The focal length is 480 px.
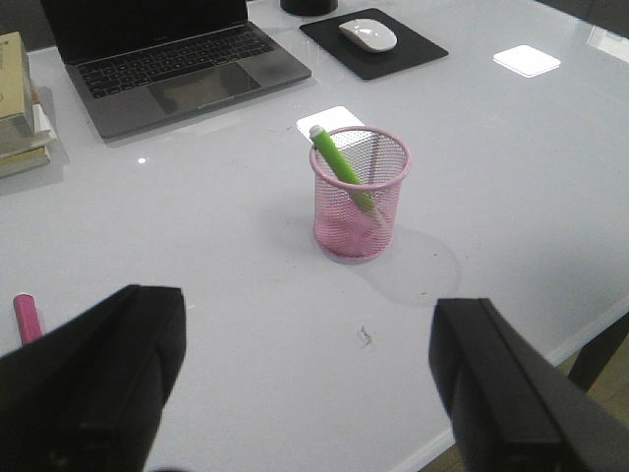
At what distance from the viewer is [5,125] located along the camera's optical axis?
1.707 ft

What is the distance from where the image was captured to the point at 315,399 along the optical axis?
1.216ft

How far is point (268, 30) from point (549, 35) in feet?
1.54

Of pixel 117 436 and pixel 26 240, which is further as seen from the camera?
pixel 26 240

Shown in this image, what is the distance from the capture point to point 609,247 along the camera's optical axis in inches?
18.92

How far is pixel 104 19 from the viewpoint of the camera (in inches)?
27.87

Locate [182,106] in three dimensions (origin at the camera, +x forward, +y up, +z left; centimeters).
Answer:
(63.9, 14.2, 17.6)

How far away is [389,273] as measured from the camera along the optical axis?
1.493ft

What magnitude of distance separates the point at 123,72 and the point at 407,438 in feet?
2.00

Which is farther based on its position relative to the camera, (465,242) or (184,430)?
(465,242)

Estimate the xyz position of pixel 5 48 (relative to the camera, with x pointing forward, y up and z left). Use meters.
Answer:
(0.620, 0.212, 0.396)

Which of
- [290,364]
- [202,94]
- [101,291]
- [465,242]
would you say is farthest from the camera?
[202,94]

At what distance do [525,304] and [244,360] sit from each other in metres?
0.25

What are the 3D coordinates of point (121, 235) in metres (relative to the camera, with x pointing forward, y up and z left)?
(0.488, -0.021, 0.195)

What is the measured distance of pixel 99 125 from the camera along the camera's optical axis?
1.995 ft

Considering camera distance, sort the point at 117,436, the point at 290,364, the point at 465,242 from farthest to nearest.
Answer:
the point at 465,242, the point at 290,364, the point at 117,436

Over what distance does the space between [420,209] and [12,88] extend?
0.48m

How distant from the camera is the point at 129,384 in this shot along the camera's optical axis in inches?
3.11

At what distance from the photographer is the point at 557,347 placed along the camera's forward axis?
1.322ft

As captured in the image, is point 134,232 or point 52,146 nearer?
point 134,232

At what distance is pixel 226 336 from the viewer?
408 mm

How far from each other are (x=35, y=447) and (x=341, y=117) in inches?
23.50

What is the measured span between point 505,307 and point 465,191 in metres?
0.15
